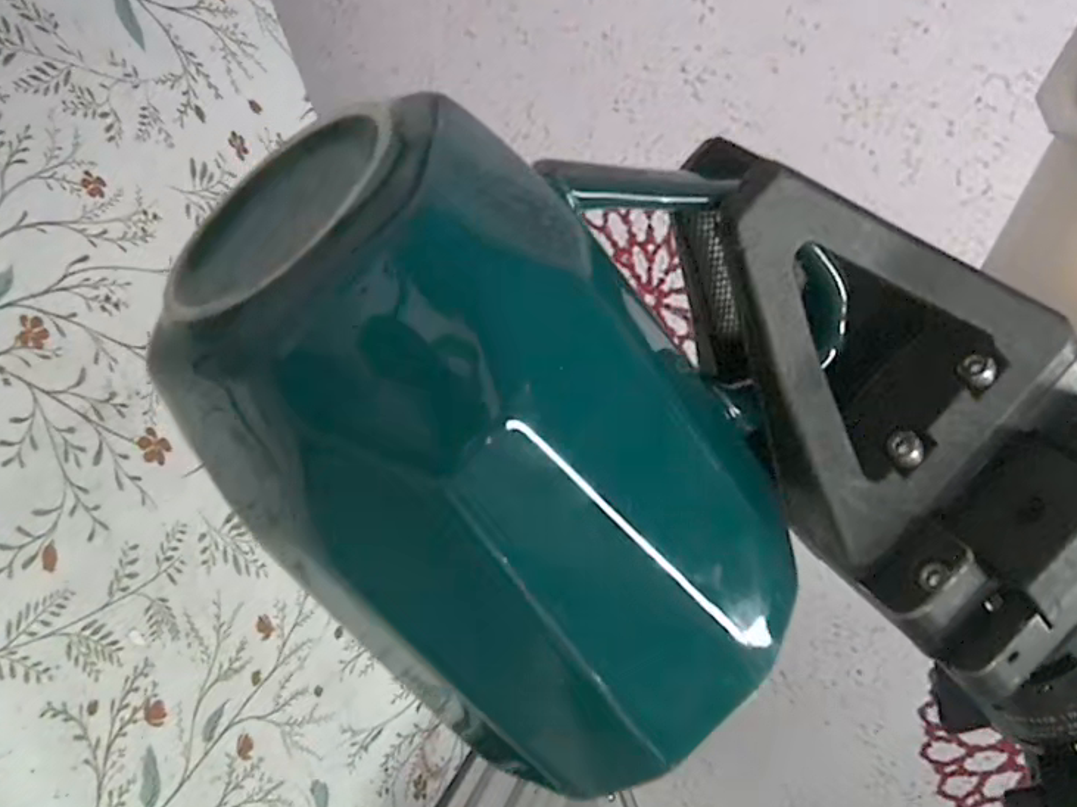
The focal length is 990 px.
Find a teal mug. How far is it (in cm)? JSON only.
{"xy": [445, 417], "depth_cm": 14.4}
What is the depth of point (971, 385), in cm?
20.6
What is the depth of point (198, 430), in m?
0.155
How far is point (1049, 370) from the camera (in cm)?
20.5
